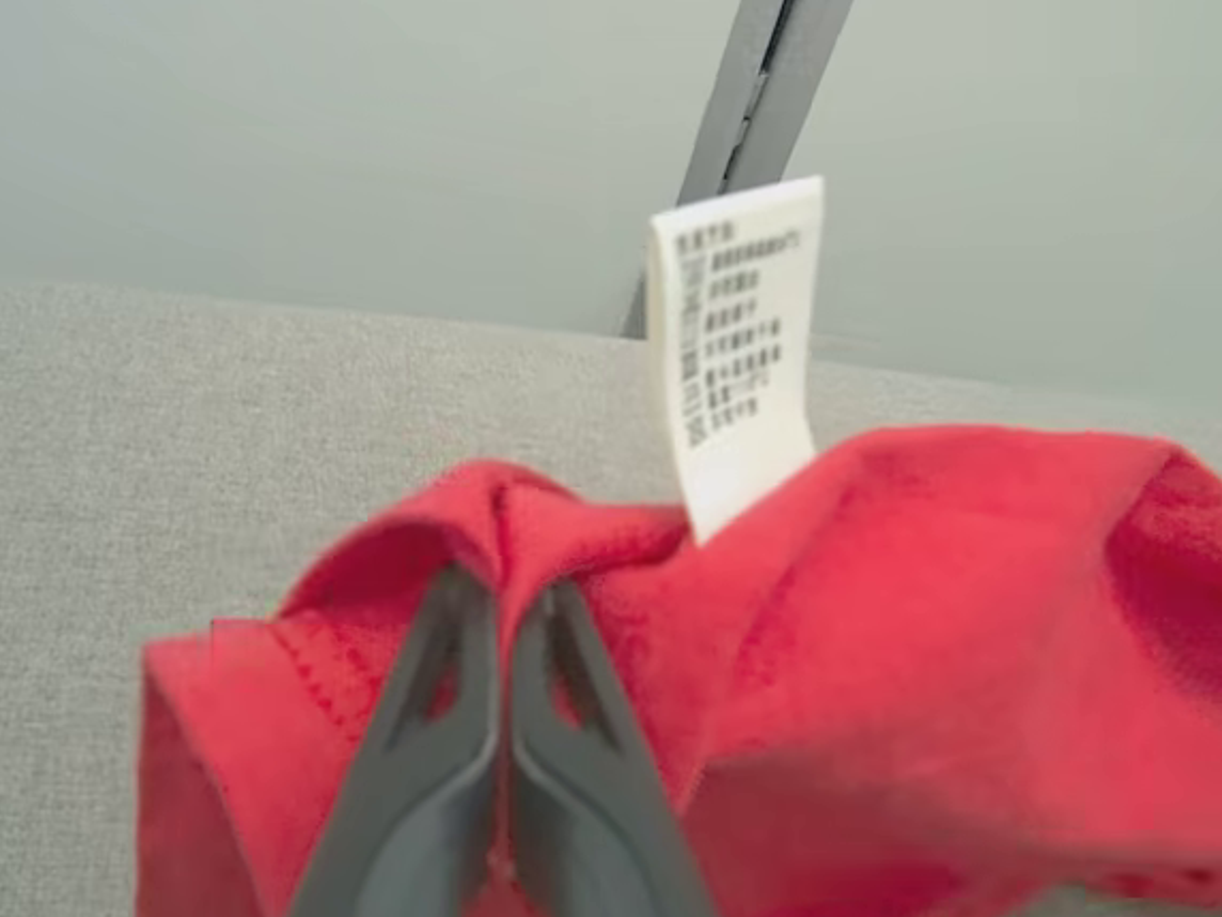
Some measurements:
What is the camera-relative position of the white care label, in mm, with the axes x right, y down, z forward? (25, -27, 97)
